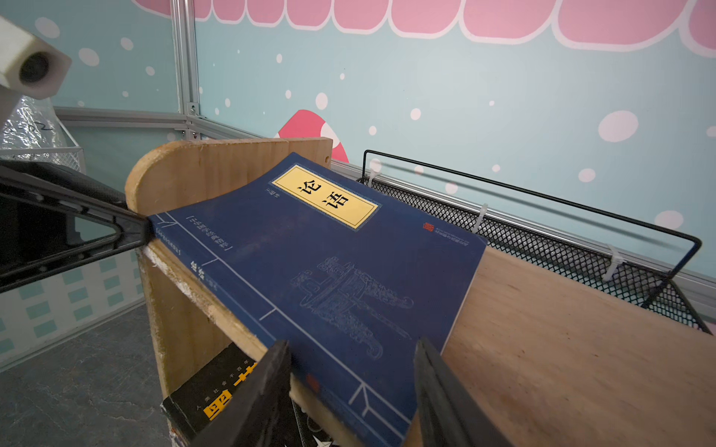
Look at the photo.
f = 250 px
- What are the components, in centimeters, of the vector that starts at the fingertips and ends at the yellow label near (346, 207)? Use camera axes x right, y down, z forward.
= (-0.3, -5.6, 10.3)
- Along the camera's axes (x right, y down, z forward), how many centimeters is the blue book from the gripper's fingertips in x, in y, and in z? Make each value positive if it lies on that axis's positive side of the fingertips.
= (-0.6, -2.0, 4.9)
